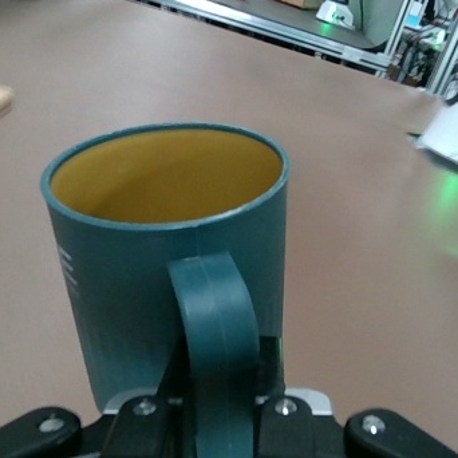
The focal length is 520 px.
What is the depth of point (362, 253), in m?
0.54
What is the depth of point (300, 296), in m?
0.43
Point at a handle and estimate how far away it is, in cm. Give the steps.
Location: (216, 306)
Edge pixels: (192, 374), (257, 365)
Span in the image = sqrt((257 - 192)**2 + (374 - 365)**2) = 66 px
Physical span ~ 1.7 cm
Depth = focal length * physical span / span in the image = 520 * 1.7 / 66 = 13.4 cm
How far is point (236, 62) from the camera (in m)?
1.21
